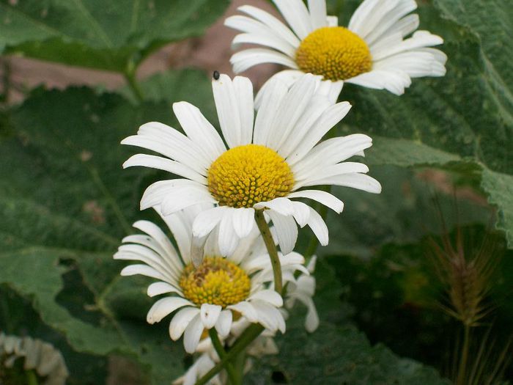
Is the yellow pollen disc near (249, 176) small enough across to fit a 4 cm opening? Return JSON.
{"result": true}
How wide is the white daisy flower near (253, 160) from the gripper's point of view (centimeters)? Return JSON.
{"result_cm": 6.0}
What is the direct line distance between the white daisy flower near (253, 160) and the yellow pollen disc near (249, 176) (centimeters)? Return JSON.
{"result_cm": 0.7}
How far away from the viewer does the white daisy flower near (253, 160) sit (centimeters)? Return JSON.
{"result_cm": 26.7}
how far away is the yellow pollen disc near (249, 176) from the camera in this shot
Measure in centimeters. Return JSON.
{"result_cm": 26.2}
